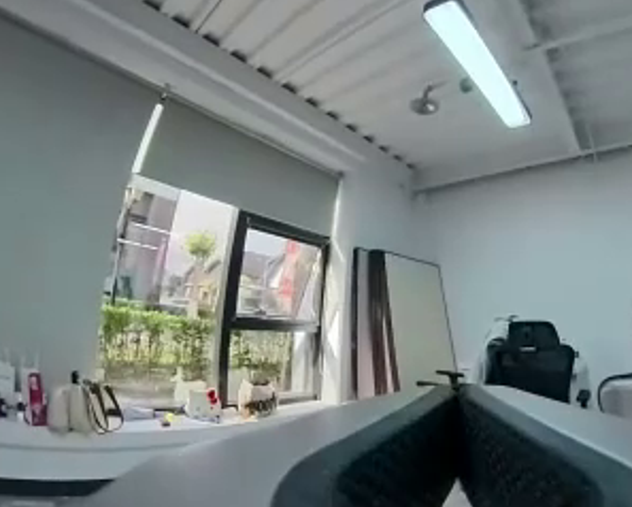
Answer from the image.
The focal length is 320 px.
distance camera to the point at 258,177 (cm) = 302.7
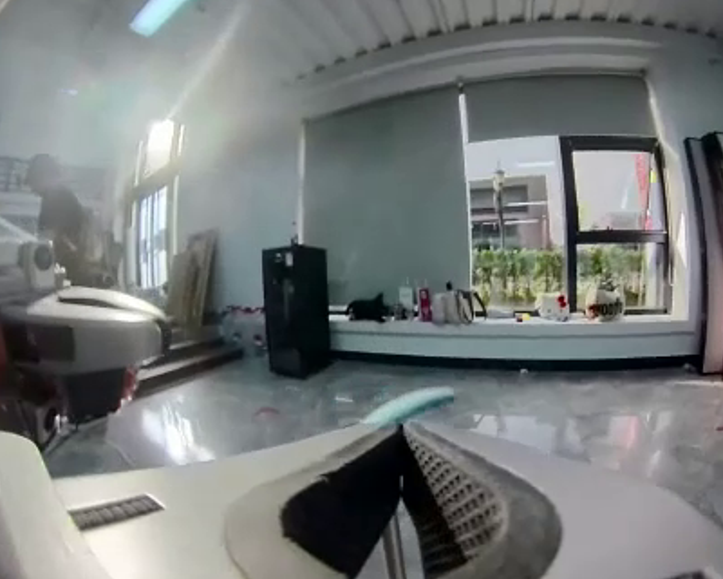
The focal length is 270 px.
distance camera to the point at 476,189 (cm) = 232.2
